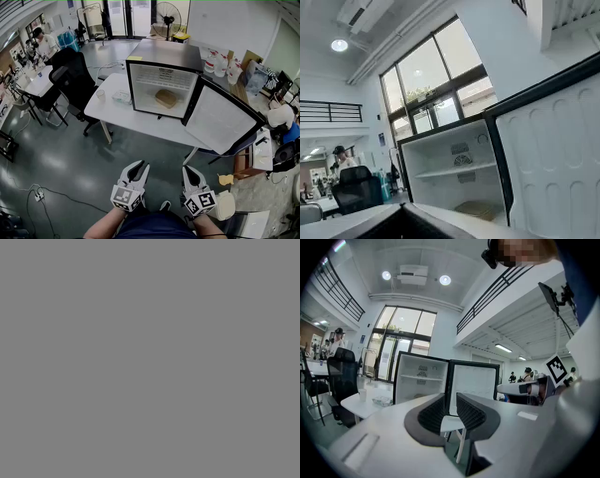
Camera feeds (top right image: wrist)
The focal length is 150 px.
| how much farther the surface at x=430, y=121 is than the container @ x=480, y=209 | 3.45 m |
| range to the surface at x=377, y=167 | 4.43 m |
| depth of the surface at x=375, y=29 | 3.82 m |
